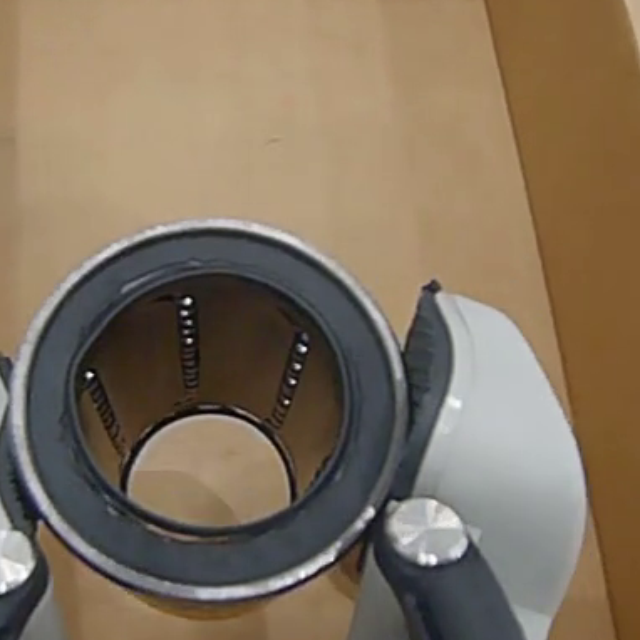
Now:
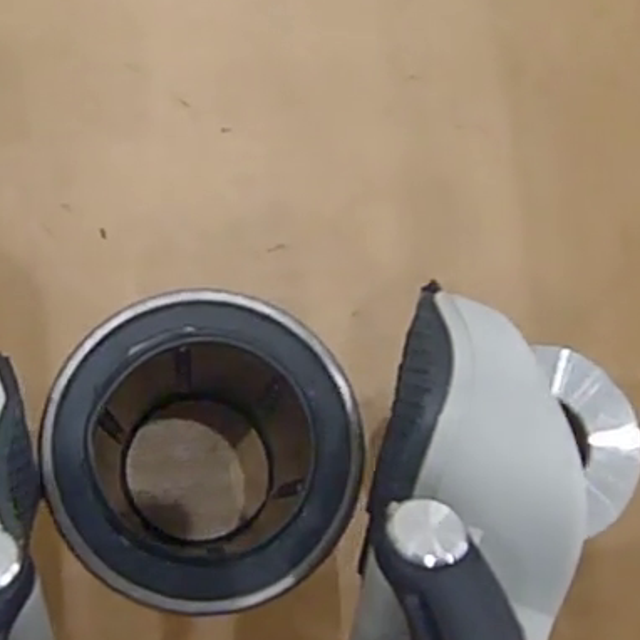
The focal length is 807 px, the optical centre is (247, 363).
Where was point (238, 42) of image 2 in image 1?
[219, 208]
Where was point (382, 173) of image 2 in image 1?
hidden
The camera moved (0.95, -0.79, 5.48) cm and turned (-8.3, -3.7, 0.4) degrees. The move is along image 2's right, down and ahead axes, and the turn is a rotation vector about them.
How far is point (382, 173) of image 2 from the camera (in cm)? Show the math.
Same point in image 1: hidden, so can't triangulate
Estimated depth ≈ 20.7 cm
